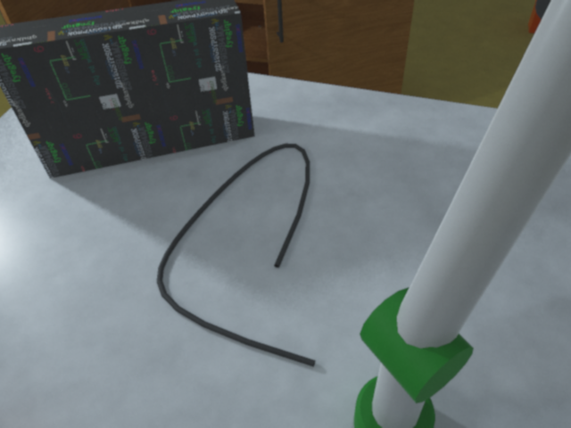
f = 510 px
The box located at <125, 82> appears at a camera distance of 640 millimeters.
Comparing the point at <389, 229> and the point at <501, 37>, the smaller distance from the camera belongs to the point at <389, 229>.
Along the camera's viewing axis, the point at <91, 167> is 716 millimeters out.
The Euclidean distance from the point at <62, 282> to the box located at <125, 82> measures 251 millimeters.
Along the camera's viewing axis, the point at <235, 111> is 715 millimeters out.
